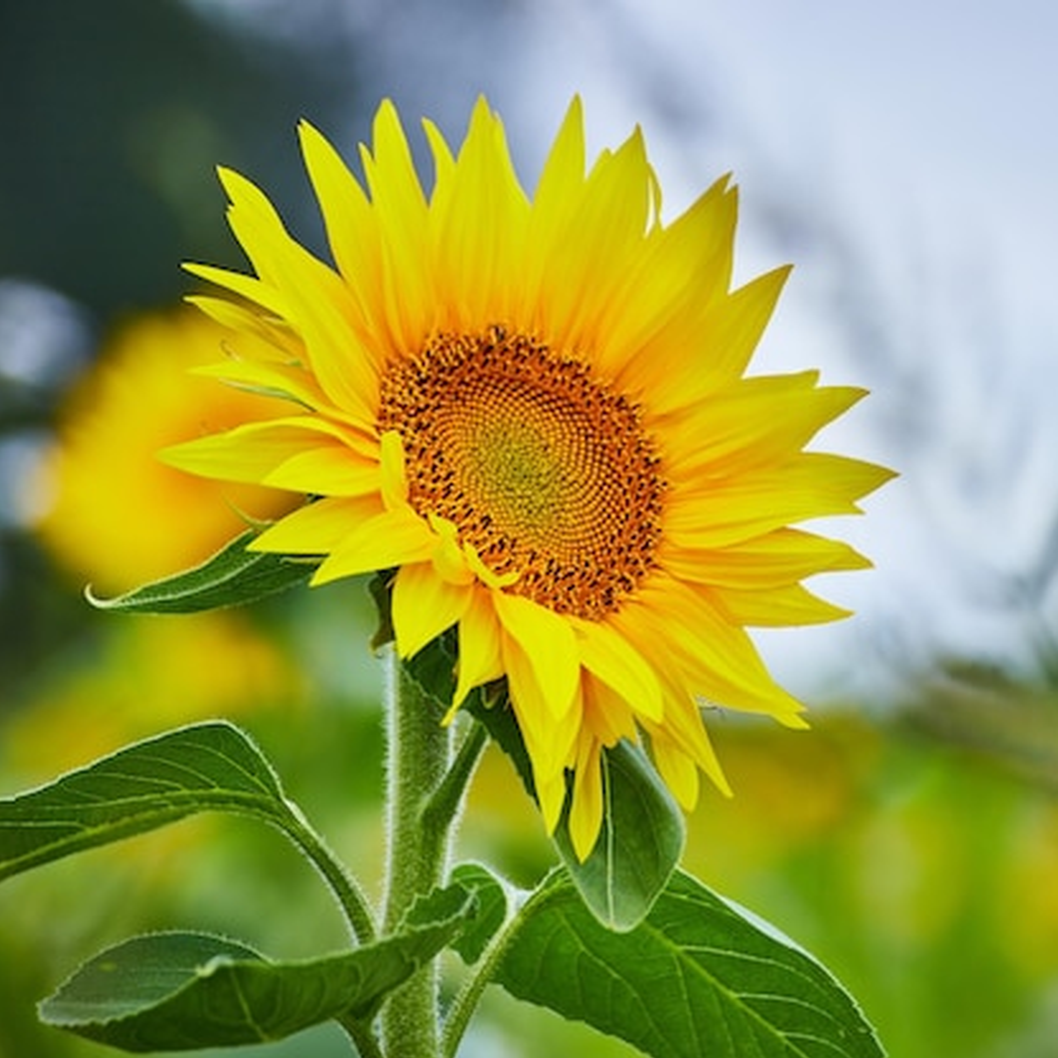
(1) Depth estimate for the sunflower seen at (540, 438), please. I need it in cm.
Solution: Around 62 cm.
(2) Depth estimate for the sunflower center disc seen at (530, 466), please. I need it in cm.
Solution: Around 62 cm.
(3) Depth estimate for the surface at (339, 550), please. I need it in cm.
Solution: Around 55 cm.
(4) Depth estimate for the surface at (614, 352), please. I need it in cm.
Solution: Around 61 cm.
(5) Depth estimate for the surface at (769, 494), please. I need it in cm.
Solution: Around 60 cm.
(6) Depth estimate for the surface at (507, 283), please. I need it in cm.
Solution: Around 61 cm.
